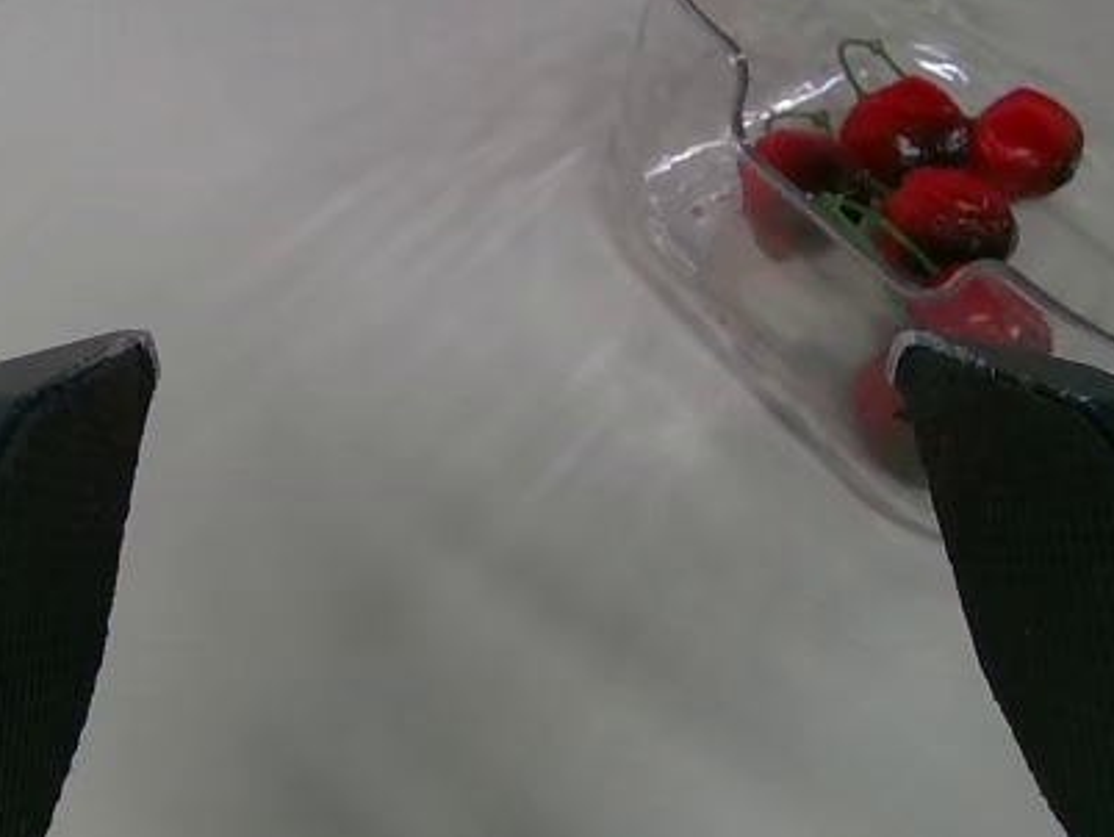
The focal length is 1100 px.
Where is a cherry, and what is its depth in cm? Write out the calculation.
Location: (1026, 142)
Endpoints: (983, 115), (1071, 173)
Apparent size = sqrt((1071 - 983)^2 + (173 - 115)^2) = 105 px
True size ≈ 2.7 cm
Depth = focal length * true size / apparent size = 1100 * 2.7 / 105 = 28.3 cm
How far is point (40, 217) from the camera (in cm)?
25.5
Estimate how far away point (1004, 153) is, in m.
0.284
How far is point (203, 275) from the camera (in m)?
0.248
